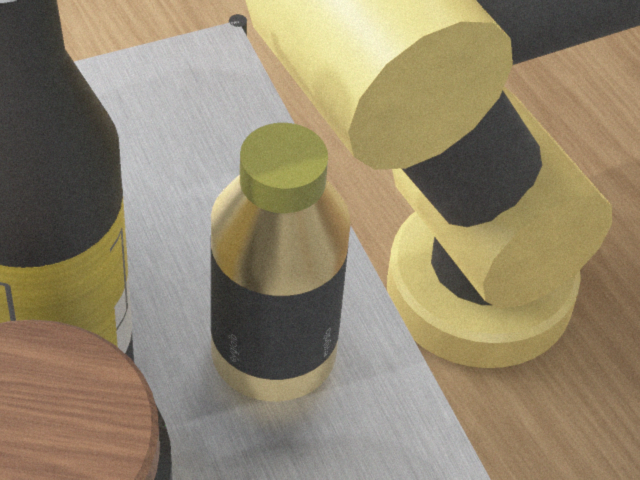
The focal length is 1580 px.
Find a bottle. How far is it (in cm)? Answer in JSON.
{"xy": [278, 266], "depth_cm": 54.7}
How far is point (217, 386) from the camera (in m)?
0.613
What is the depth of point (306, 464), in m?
0.593
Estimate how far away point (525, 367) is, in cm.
98.7
